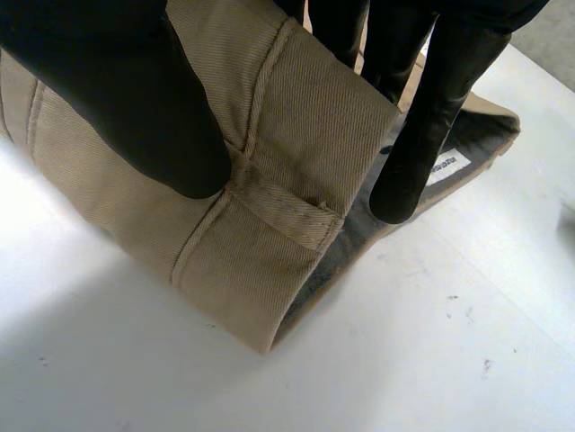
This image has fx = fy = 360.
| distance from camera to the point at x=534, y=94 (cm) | 45.6 |
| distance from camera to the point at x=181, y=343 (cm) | 12.5 |
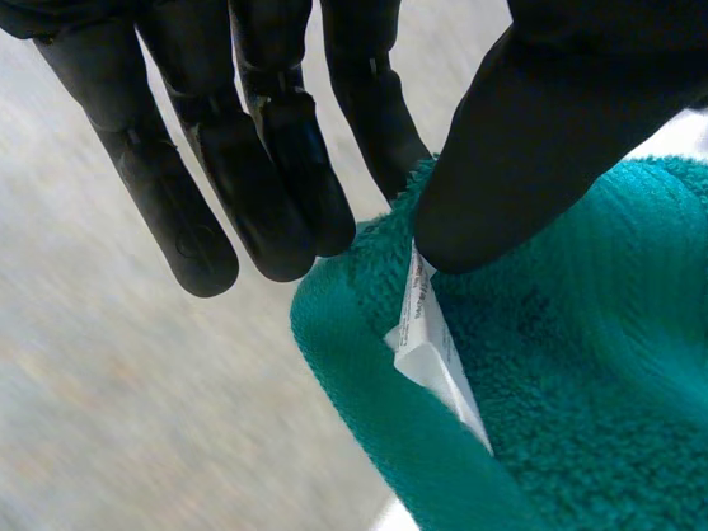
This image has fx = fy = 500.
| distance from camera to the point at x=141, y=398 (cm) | 62.3 |
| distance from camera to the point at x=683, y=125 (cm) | 84.2 |
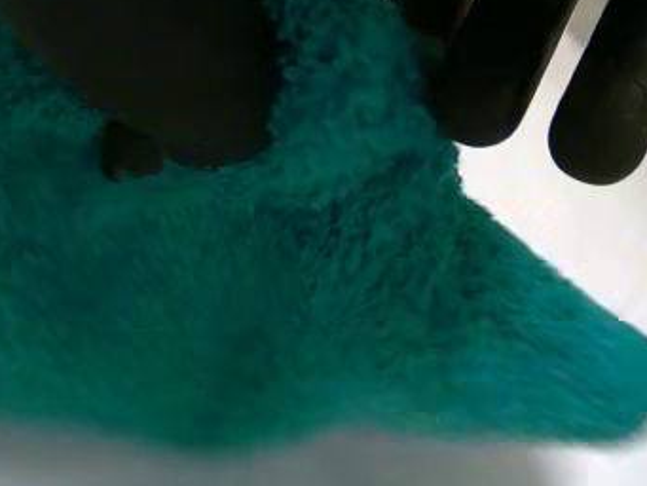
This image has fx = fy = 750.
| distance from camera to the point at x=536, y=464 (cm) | 25.5 |
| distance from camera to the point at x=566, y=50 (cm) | 66.1 |
